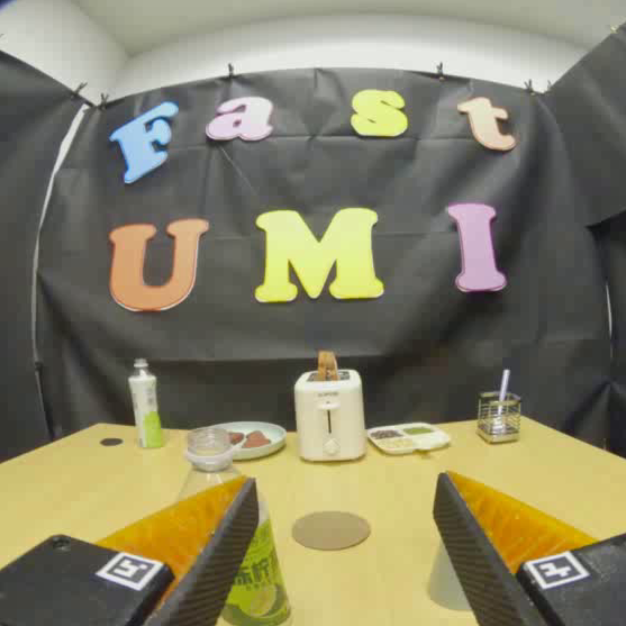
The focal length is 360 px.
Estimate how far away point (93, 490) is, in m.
0.406
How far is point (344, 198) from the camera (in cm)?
92.9
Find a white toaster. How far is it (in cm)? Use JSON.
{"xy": [327, 399], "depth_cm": 61.1}
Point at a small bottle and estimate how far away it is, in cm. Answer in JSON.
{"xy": [143, 382], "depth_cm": 63.8}
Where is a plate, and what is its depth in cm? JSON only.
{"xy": [243, 427], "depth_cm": 78.3}
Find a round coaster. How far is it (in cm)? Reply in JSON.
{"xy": [323, 531], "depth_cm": 37.4}
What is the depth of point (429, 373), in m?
0.926
